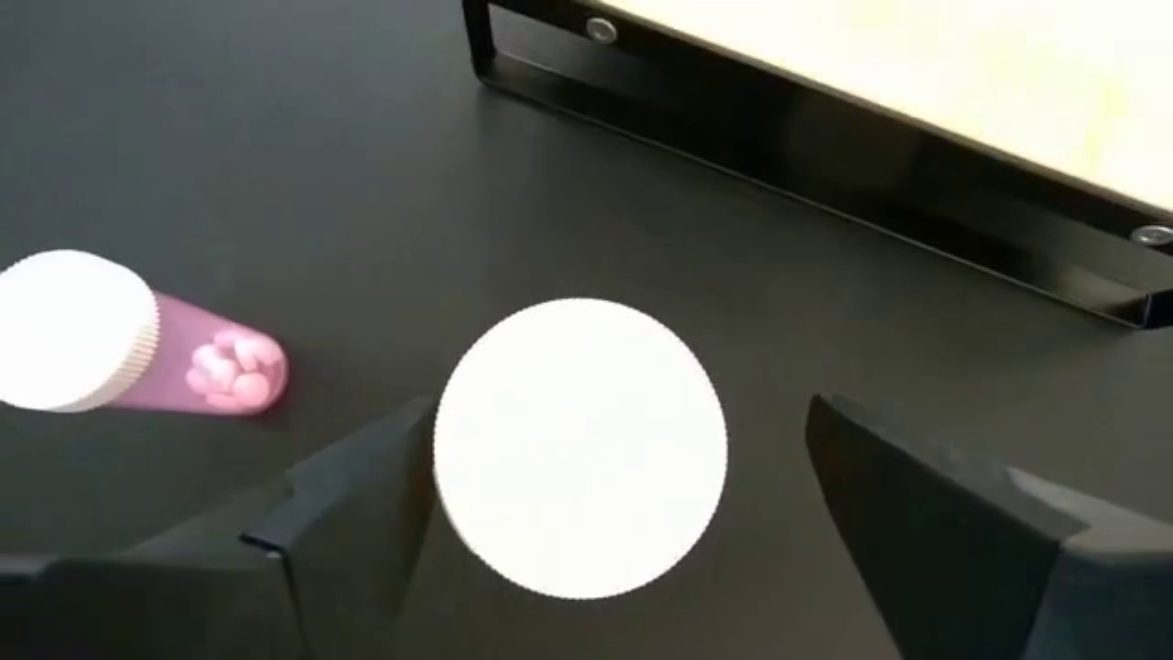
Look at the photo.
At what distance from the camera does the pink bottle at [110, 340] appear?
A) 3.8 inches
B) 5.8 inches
A

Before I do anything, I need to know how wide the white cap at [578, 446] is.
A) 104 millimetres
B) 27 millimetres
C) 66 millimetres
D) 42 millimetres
D

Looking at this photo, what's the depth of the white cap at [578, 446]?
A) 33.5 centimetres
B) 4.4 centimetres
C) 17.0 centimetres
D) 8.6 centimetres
D

